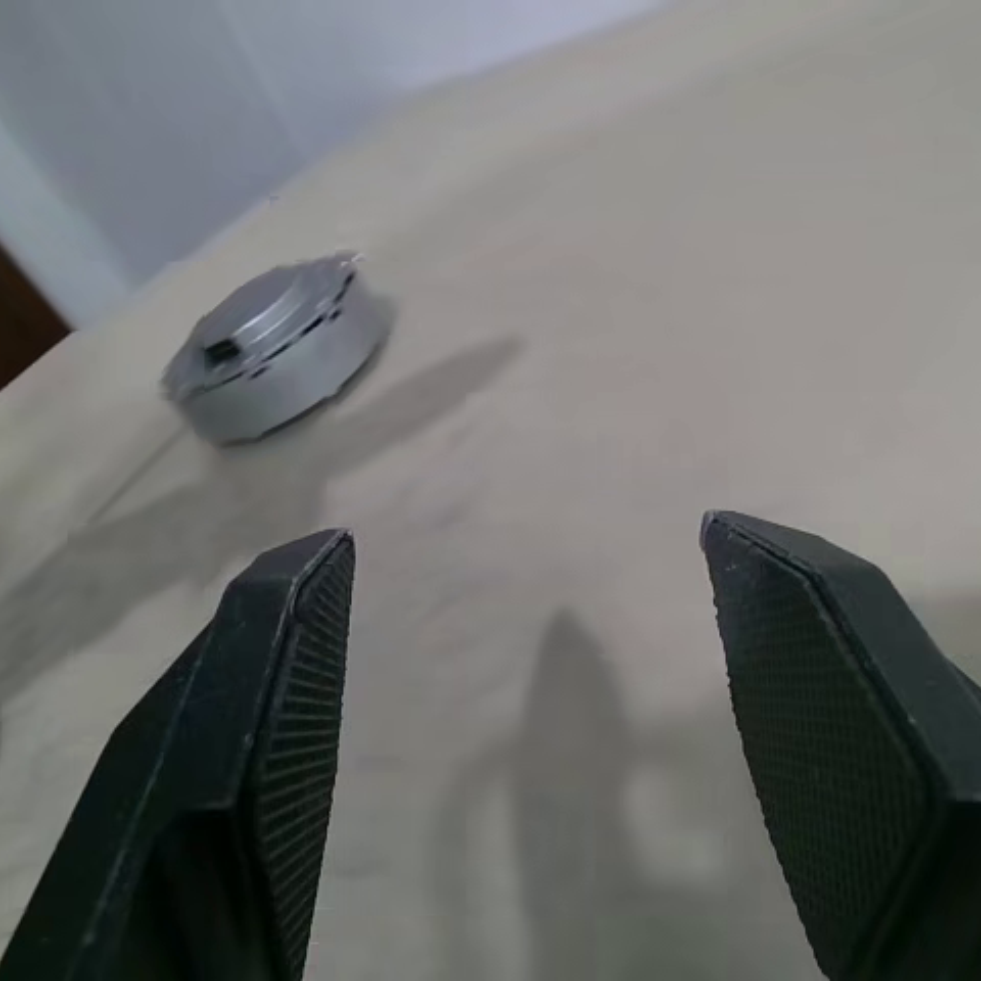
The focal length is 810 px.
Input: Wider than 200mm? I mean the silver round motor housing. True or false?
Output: false
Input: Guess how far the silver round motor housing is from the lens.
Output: Somewhere near 301mm.
